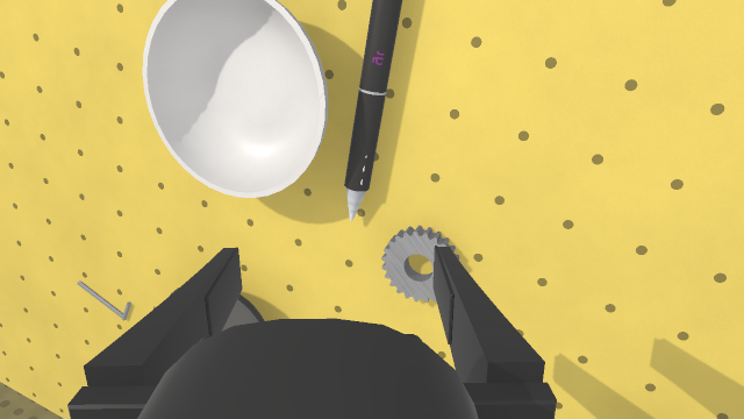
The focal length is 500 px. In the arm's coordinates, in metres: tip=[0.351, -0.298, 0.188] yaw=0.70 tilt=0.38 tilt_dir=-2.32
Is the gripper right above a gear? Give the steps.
Gear: pixel (402, 267)
Spot straight below the gripper: (426, 172)
Offset right in the picture ≈ -0.009 m
Offset up in the picture ≈ -0.053 m
Picture right, in the arm's axes = (cos(yaw), sin(yaw)) = (cos(0.70), sin(0.70)) = (0.765, 0.644)
Picture up, in the arm's axes = (-sin(yaw), cos(yaw)) = (-0.644, 0.765)
Move = offset right * picture right + offset up * picture up = -0.009 * (0.765, 0.644) + (-0.053) * (-0.644, 0.765) = (0.027, -0.046) m
Target = tip + move = (0.351, -0.298) + (0.027, -0.046) = (0.378, -0.344) m
Length of the move = sqrt(0.027^2 + (-0.046)^2) = 0.053 m
Lined up (within 0.02 m)? 0.053 >= 0.02, so no
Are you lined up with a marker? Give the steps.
Marker: pixel (371, 99)
Spot straight below the gripper: (426, 172)
Offset right in the picture ≈ -0.025 m
Offset up in the picture ≈ 0.037 m
Picture right, in the arm's axes = (cos(yaw), sin(yaw)) = (cos(0.70), sin(0.70)) = (0.765, 0.644)
Picture up, in the arm's axes = (-sin(yaw), cos(yaw)) = (-0.644, 0.765)
Move = offset right * picture right + offset up * picture up = -0.025 * (0.765, 0.644) + 0.037 * (-0.644, 0.765) = (-0.043, 0.012) m
Target = tip + move = (0.351, -0.298) + (-0.043, 0.012) = (0.308, -0.286) m
Length of the move = sqrt((-0.043)^2 + 0.012^2) = 0.045 m
Lined up (within 0.02 m)? 0.045 >= 0.02, so no
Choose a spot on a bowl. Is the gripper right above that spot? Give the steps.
Bowl: pixel (235, 92)
Spot straight below the gripper: (426, 172)
Offset right in the picture ≈ -0.110 m
Offset up in the picture ≈ 0.035 m
Picture right, in the arm's axes = (cos(yaw), sin(yaw)) = (cos(0.70), sin(0.70)) = (0.765, 0.644)
Picture up, in the arm's axes = (-sin(yaw), cos(yaw)) = (-0.644, 0.765)
Move = offset right * picture right + offset up * picture up = -0.110 * (0.765, 0.644) + 0.035 * (-0.644, 0.765) = (-0.107, -0.044) m
Target = tip + move = (0.351, -0.298) + (-0.107, -0.044) = (0.244, -0.342) m
Length of the move = sqrt((-0.107)^2 + (-0.044)^2) = 0.116 m
Lined up (within 0.02 m)? 0.116 >= 0.02, so no
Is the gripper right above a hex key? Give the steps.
Hex key: pixel (105, 302)
Spot straight below the gripper: (426, 172)
Offset right in the picture ≈ -0.251 m
Offset up in the picture ≈ -0.131 m
Picture right, in the arm's axes = (cos(yaw), sin(yaw)) = (cos(0.70), sin(0.70)) = (0.765, 0.644)
Picture up, in the arm's axes = (-sin(yaw), cos(yaw)) = (-0.644, 0.765)
Move = offset right * picture right + offset up * picture up = -0.251 * (0.765, 0.644) + (-0.131) * (-0.644, 0.765) = (-0.108, -0.262) m
Target = tip + move = (0.351, -0.298) + (-0.108, -0.262) = (0.243, -0.560) m
Length of the move = sqrt((-0.108)^2 + (-0.262)^2) = 0.283 m
Lined up (within 0.02 m)? 0.283 >= 0.02, so no
